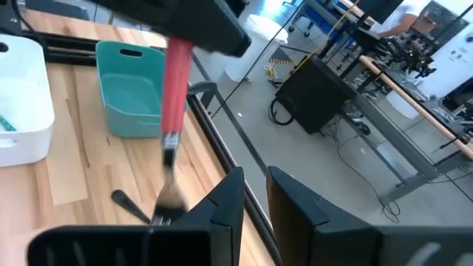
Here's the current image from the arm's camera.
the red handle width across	1.3 cm
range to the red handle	12.3 cm
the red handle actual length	4.9 cm
